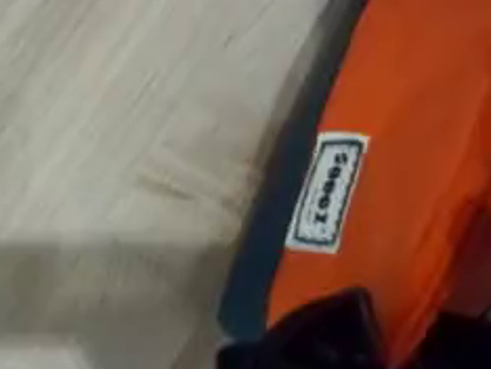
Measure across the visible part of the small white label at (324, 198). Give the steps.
True size ~ 3.4 cm
Edges: (310, 250), (342, 132)
Apparent size = sqrt((342 - 310)**2 + (250 - 132)**2) = 122 px
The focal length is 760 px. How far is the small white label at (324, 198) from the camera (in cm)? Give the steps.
Distance from the camera = focal length * true size / apparent size = 760 * 3.4 / 122 = 21.2 cm
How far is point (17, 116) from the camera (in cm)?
25.6
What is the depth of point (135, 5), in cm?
26.7
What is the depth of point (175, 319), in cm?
25.9
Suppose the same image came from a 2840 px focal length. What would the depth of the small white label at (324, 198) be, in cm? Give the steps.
Distance from the camera = focal length * true size / apparent size = 2840 * 3.4 / 122 = 79.1 cm
